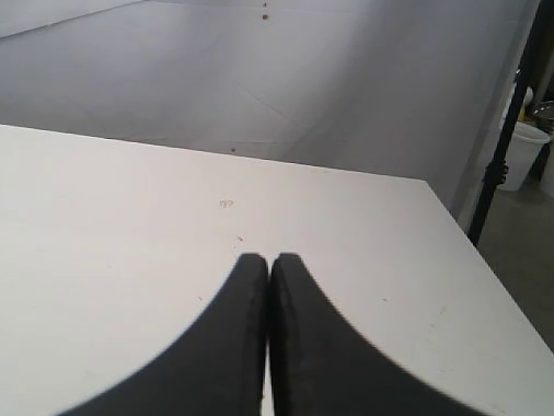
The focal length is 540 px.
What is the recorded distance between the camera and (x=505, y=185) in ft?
9.079

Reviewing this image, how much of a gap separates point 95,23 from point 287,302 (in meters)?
0.902

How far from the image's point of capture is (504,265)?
2.057 meters

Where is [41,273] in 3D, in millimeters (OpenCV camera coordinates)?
(-190, 52, 438)

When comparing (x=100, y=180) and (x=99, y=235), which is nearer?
(x=99, y=235)

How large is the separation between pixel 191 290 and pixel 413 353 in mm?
186

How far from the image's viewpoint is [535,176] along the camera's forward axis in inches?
116.13

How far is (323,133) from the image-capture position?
1022mm

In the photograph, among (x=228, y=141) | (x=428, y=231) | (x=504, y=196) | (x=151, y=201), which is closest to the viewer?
(x=151, y=201)

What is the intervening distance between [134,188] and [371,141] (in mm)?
579

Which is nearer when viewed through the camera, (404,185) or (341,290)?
(341,290)

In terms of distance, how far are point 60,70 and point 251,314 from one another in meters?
0.936

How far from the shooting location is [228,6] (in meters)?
0.892

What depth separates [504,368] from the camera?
449mm

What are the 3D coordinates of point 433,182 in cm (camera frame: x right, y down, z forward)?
(31.5, -5.3, 110.2)

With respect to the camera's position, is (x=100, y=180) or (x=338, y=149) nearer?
(x=100, y=180)

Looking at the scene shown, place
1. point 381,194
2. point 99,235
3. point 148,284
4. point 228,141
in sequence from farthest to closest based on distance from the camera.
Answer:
point 228,141 → point 381,194 → point 99,235 → point 148,284

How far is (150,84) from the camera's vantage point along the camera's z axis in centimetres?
94.1

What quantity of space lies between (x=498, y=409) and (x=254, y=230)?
0.267m

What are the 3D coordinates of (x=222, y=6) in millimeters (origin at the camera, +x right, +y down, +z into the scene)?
(-91, -341, 891)

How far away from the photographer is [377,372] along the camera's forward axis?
0.072 metres

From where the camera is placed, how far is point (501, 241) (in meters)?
2.224

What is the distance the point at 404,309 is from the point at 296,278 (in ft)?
1.347
